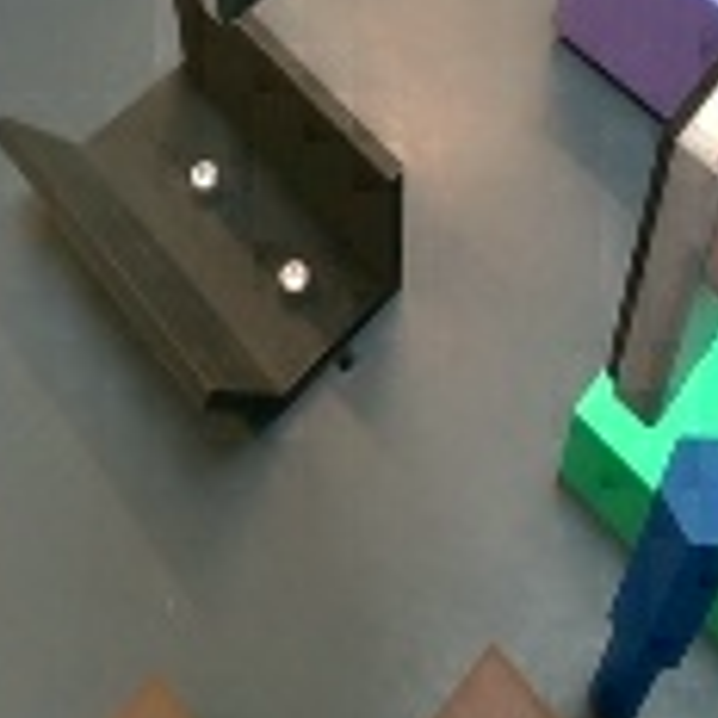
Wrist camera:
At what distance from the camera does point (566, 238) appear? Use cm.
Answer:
About 36.0 cm.
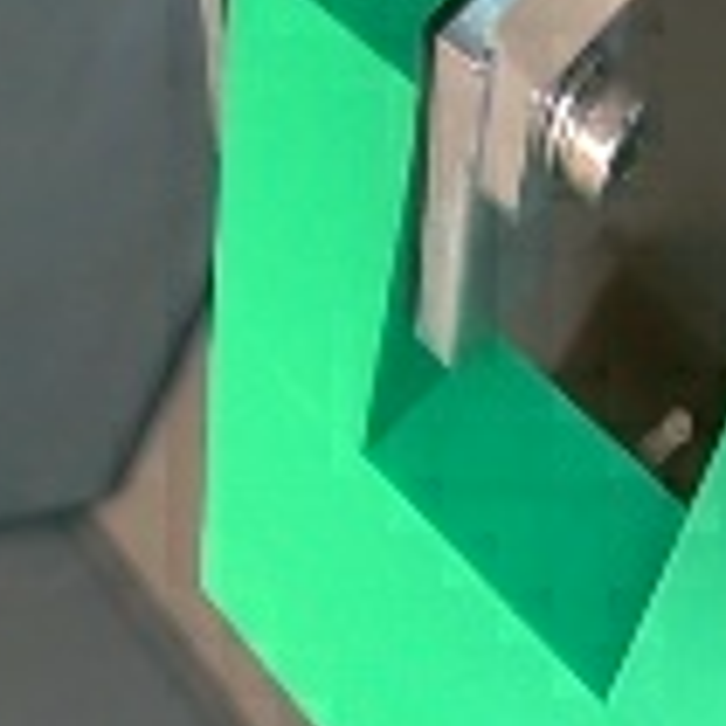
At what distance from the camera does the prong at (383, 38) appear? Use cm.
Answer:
About 12.3 cm.
